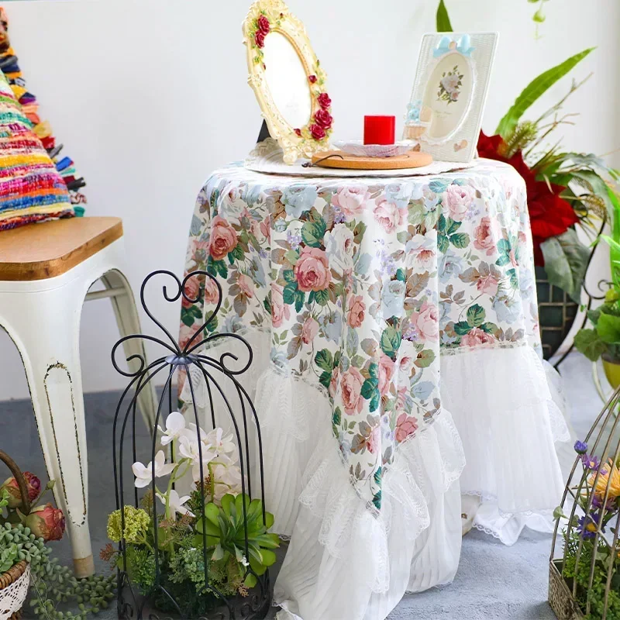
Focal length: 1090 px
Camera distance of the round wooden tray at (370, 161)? 1.69 m
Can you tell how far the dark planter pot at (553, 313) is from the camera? 2.26 m
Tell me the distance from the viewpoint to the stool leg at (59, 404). 1.71 m
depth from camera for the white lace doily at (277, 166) 1.79 m
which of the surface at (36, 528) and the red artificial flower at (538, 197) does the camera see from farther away the red artificial flower at (538, 197)
